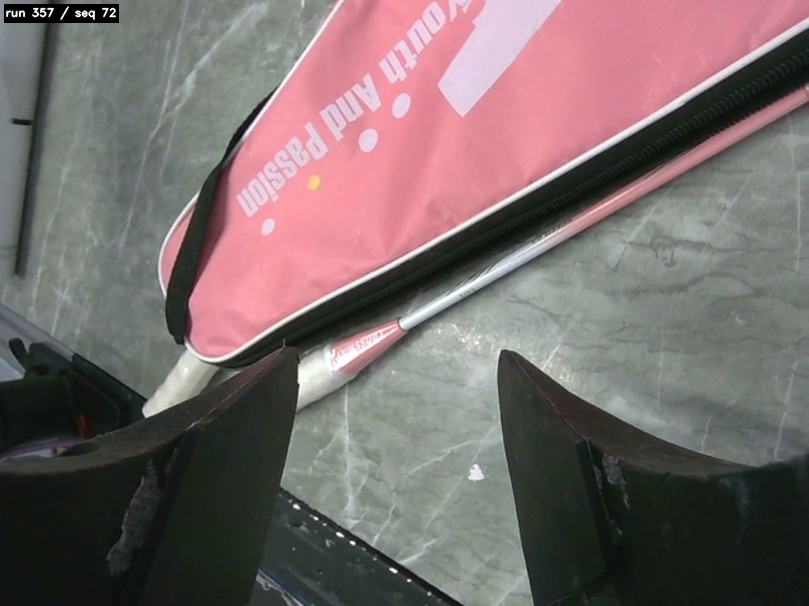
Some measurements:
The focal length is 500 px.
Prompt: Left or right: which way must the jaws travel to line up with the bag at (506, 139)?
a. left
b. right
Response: b

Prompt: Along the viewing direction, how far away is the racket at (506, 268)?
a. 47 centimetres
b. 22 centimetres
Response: b

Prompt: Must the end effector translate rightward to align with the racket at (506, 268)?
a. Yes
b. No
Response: a

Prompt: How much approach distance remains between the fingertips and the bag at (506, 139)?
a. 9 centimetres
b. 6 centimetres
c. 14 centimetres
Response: a

